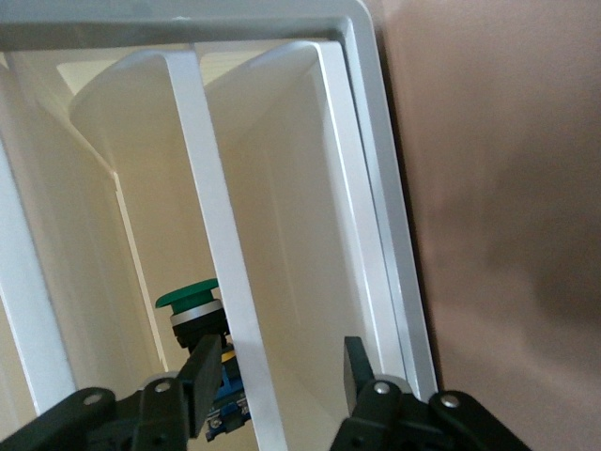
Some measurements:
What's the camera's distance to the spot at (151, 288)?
42.1 cm.
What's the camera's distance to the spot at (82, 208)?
20.3 cm.
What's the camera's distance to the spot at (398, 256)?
17.6 cm.
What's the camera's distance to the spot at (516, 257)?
12.8 cm.
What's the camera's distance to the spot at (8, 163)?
11.2 cm.
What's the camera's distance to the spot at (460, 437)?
9.4 cm.
